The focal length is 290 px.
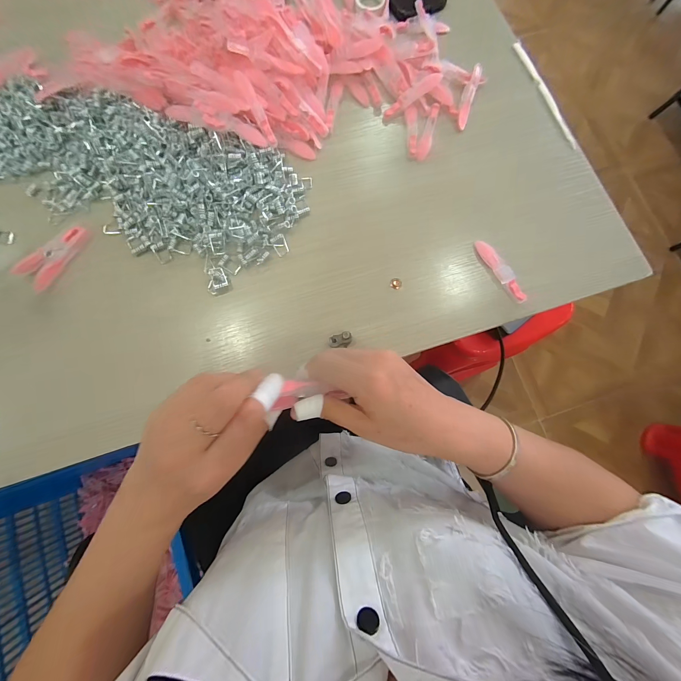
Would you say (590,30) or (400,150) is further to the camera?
(590,30)

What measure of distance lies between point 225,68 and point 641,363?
1399 mm

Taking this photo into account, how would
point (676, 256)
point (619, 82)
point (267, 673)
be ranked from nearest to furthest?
point (267, 673) → point (676, 256) → point (619, 82)

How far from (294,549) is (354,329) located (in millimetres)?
193

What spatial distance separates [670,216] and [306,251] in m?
1.590

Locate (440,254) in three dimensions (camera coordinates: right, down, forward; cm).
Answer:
(10.9, -9.5, 32.0)

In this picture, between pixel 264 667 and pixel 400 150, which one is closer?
pixel 264 667

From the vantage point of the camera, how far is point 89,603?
8.36 inches

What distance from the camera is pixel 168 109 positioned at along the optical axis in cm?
31.7

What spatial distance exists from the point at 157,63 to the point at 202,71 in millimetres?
58

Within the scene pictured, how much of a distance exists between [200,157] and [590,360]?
1272 millimetres

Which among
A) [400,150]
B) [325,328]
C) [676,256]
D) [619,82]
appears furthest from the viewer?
[619,82]

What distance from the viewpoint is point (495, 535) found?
225mm

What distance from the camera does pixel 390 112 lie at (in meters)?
0.347

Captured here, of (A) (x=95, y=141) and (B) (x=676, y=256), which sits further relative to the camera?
(B) (x=676, y=256)

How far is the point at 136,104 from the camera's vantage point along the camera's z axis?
316mm

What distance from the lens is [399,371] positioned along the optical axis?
0.215 meters

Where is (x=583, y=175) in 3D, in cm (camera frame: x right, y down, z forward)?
(28.0, -19.0, 33.6)

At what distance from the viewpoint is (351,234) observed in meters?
0.319

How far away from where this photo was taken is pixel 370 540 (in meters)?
0.224

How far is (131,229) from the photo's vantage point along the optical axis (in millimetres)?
308

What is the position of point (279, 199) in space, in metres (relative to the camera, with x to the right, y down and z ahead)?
(-0.066, -0.152, 0.315)

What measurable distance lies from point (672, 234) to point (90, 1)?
1727mm
